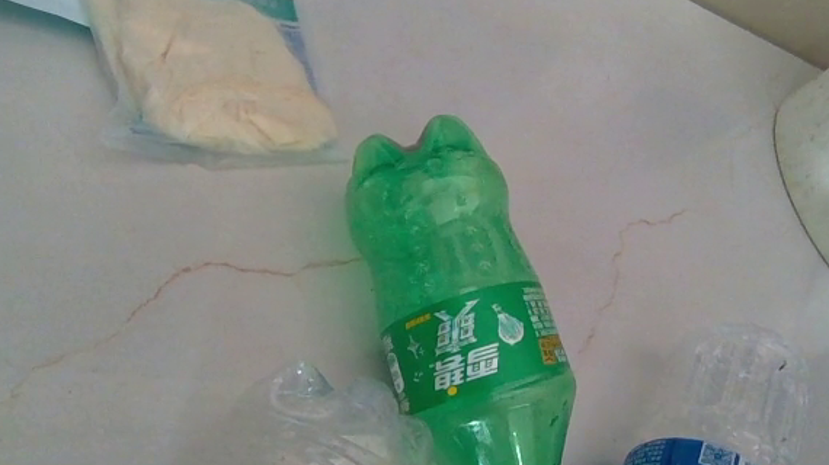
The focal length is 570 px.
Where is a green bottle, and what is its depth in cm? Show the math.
Location: (460, 369)
Opposite edges: (393, 381), (552, 325)
Size in the image = sqrt((552 - 393)^2 + (381 - 325)^2) = 169 px
True size ≈ 5.6 cm
Depth = focal length * true size / size in the image = 570 * 5.6 / 169 = 18.9 cm
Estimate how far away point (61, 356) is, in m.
0.171
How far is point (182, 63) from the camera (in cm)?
20.8
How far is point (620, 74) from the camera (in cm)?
37.6
